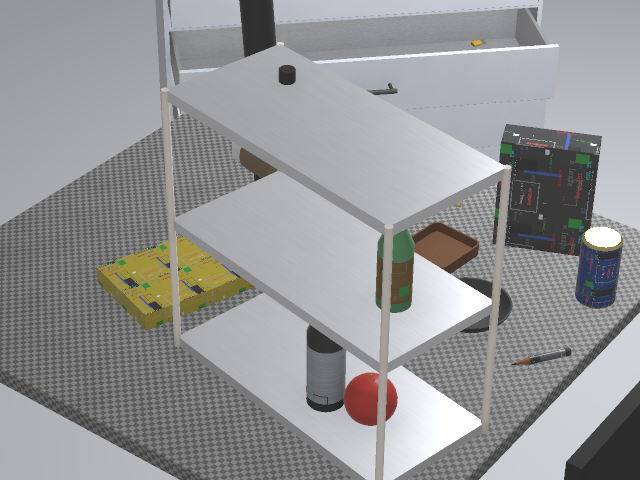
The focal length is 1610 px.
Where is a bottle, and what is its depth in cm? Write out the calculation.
Position in the image: (324, 372)
Edges: (306, 368), (345, 368)
Size in the image = 345 - 306 = 39 px
Real size: about 5.7 cm
Depth = focal length * real size / size in the image = 1610 * 5.7 / 39 = 235.3 cm
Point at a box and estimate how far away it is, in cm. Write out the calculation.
Position in the image: (548, 188)
Edges: (537, 249), (552, 130)
Size in the image = sqrt((552 - 537)^2 + (249 - 130)^2) = 120 px
Real size: about 21.1 cm
Depth = focal length * real size / size in the image = 1610 * 21.1 / 120 = 283.1 cm
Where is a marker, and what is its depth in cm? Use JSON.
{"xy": [545, 357], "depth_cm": 250.9}
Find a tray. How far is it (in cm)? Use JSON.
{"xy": [445, 246], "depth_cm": 277.0}
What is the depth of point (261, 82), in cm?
230.4
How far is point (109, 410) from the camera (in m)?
2.411
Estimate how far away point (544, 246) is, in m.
2.759
